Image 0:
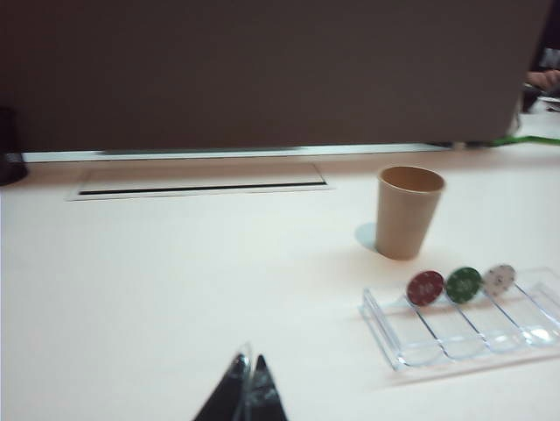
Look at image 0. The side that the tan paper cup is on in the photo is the right.
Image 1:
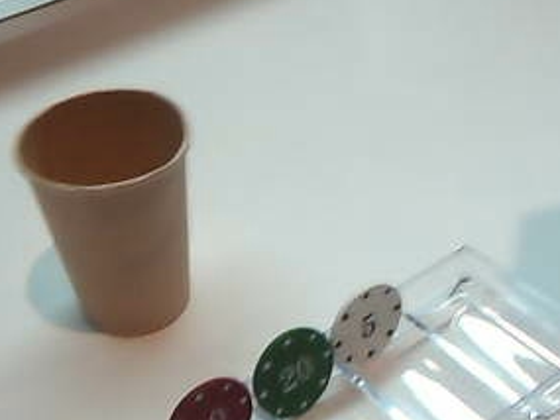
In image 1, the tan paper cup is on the left.
